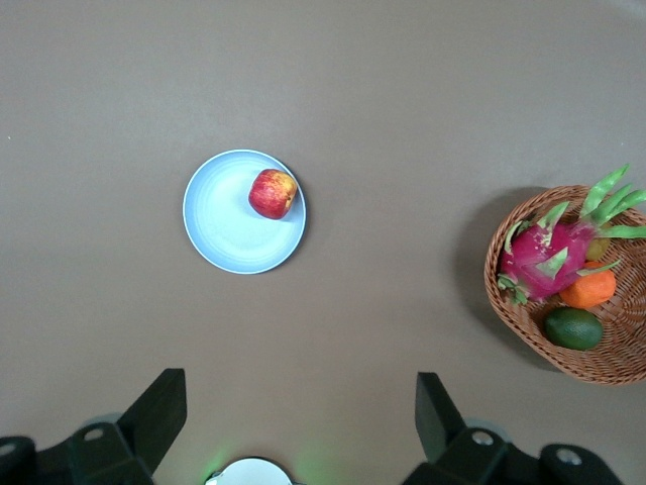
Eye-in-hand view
Input: Can you tell me if the apple is too wide for a gripper that opens to 1.1 inches? (Y/N)
Output: Y
Input: Which direction, right or left, gets the blue plate at pixel [240, 241] over to the basket at pixel [616, 363]?
Output: Right
Input: Which direction in the image, down or up, should the blue plate at pixel [240, 241] be moved toward the basket at pixel [616, 363]?
Output: Down
Input: Using the wrist camera's axes, express the position of the apple at pixel [273, 192] relative to the basket at pixel [616, 363] as left/right, up/down and forward/back distances. Give it in inches.
Output: 21 inches to the left, then 10 inches up, then 2 inches back
